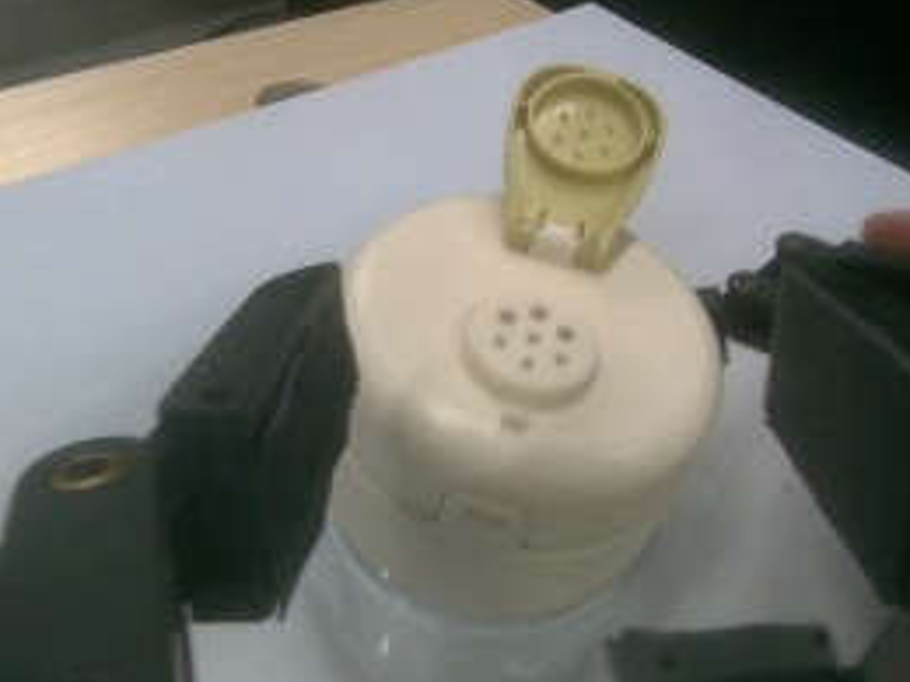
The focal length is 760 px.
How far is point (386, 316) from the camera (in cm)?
13.6
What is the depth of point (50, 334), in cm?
25.5
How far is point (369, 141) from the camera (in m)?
0.375
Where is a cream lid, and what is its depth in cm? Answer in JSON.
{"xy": [533, 375], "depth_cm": 12.6}
